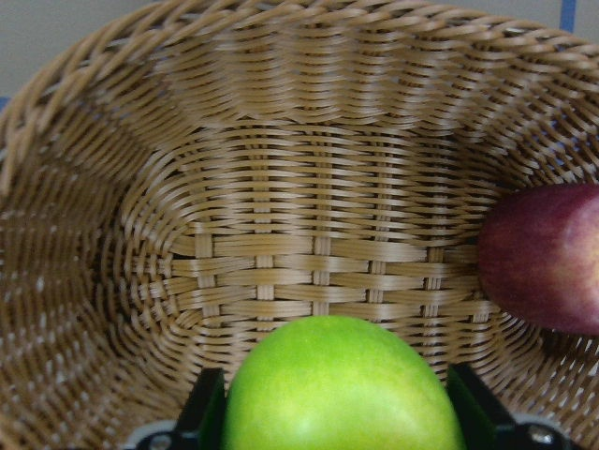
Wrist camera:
far object point column 319, row 223 vs point column 44, row 315:
point column 319, row 223
distance camera to point column 350, row 178 (m):
0.24
depth at point column 189, row 319 (m):
0.23
point column 547, row 142 z distance from camera (m):
0.24
point column 341, row 242 distance to camera (m):
0.24
